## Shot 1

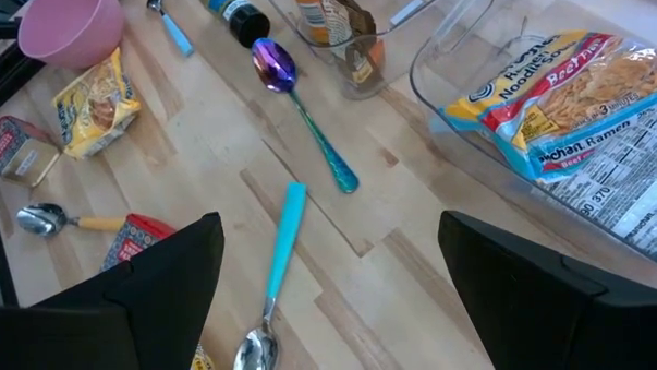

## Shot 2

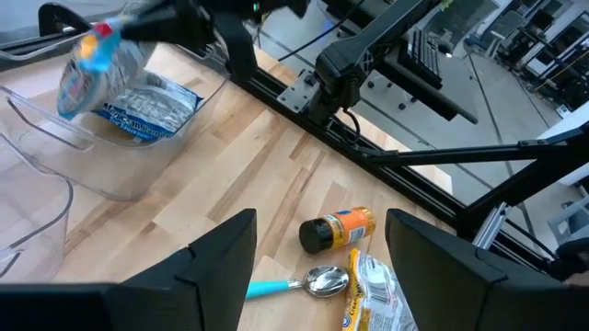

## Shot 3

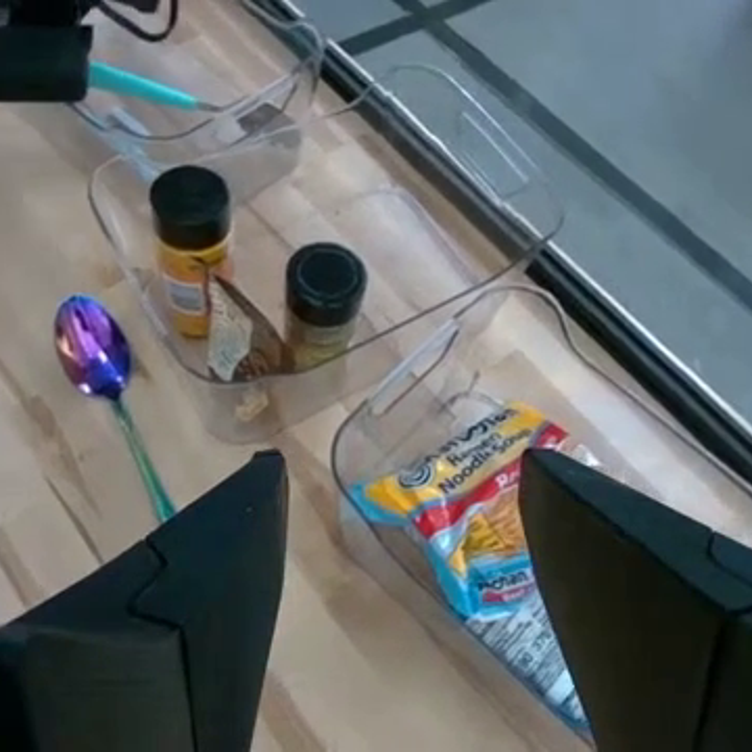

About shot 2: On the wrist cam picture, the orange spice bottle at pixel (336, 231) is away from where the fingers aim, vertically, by 6.1 inches down.
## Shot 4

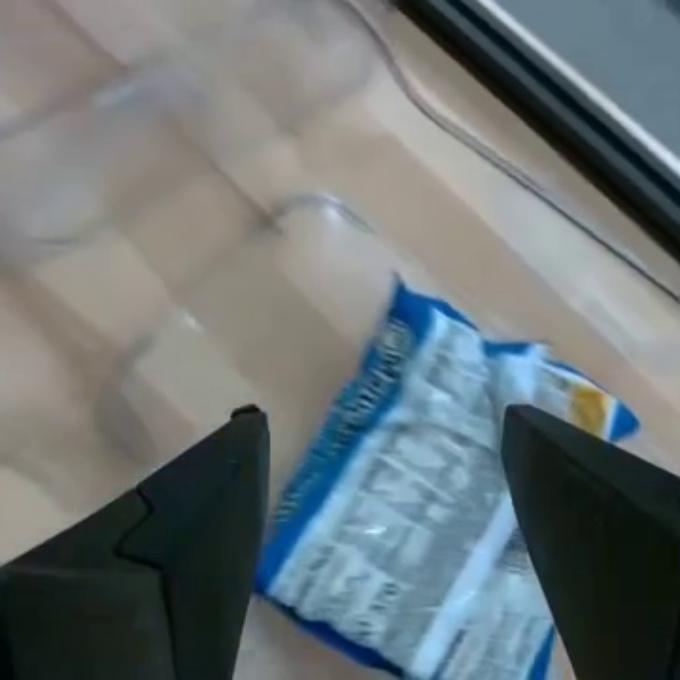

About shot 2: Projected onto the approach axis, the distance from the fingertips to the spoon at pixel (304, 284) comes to 7.8 inches.
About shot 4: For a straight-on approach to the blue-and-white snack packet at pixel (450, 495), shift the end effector 1.0 inches right and 2.8 inches down.
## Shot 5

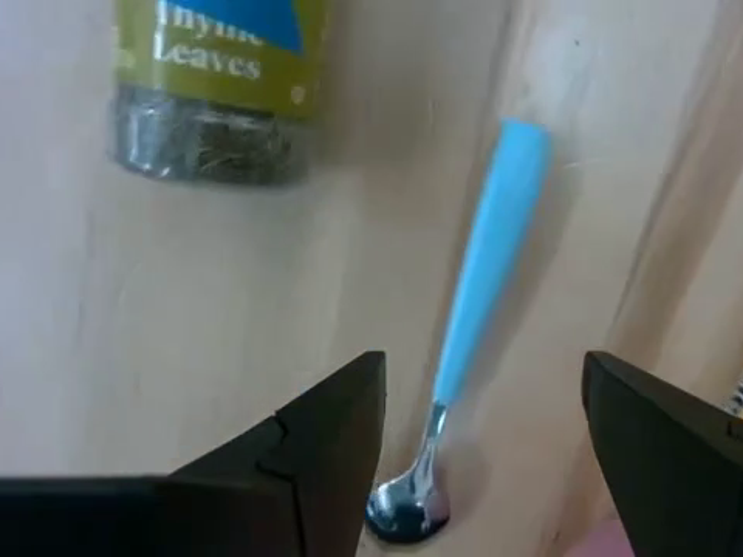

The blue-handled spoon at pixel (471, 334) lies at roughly 6.0 inches from the camera.
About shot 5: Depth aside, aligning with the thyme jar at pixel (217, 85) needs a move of 2.1 inches left and 2.3 inches up.
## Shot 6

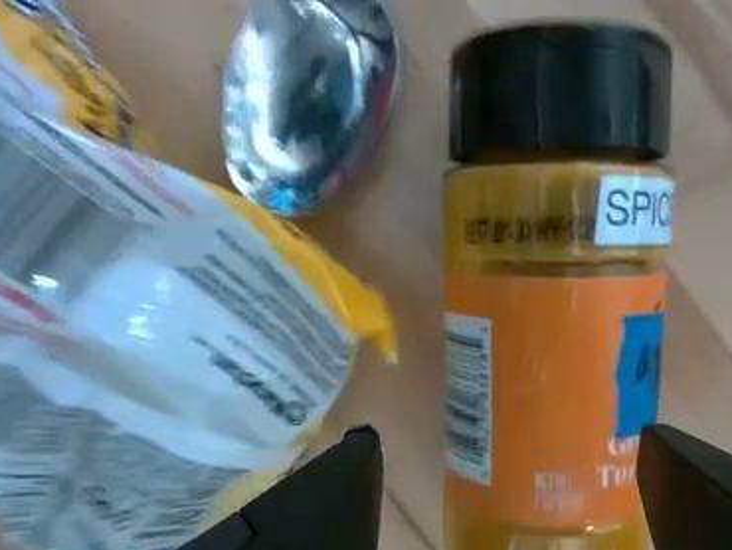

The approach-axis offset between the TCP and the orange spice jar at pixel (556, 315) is 0.6 inches.
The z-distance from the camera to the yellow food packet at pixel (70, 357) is 4.8 inches.
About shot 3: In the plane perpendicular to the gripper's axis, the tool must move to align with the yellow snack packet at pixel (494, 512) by 2.5 inches right and 5.6 inches down.
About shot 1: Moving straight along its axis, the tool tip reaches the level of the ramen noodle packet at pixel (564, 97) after 6.0 inches.
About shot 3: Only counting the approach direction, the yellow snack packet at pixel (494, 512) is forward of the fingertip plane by 8.5 inches.
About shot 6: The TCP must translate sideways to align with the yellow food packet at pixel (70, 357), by 3.3 inches left.
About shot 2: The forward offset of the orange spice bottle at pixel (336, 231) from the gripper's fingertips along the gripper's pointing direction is 9.6 inches.
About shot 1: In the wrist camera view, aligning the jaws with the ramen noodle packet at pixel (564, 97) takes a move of 6.7 inches right and 0.7 inches up.
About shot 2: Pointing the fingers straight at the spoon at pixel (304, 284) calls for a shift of 0.1 inches left and 8.0 inches down.
